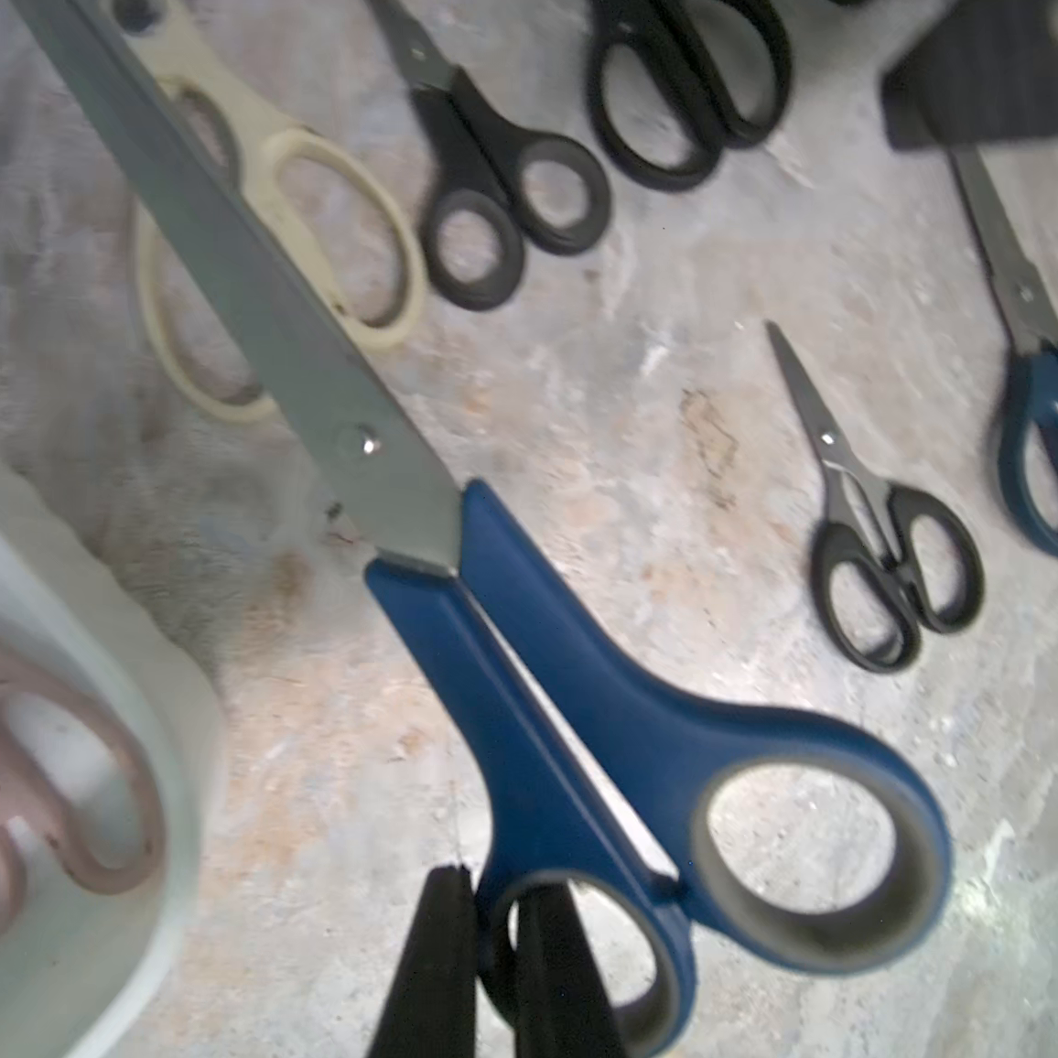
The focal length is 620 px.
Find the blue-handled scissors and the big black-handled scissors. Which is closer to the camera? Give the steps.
Blue-handled scissors: at (460, 574), depth ≈ 9.0 cm
Big black-handled scissors: at (692, 78), depth ≈ 19.9 cm
Depths: 9.0 < 19.9
Closer to the camera: blue-handled scissors
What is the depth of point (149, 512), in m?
0.18
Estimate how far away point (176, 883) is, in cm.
12.6
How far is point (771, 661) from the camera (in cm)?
21.3
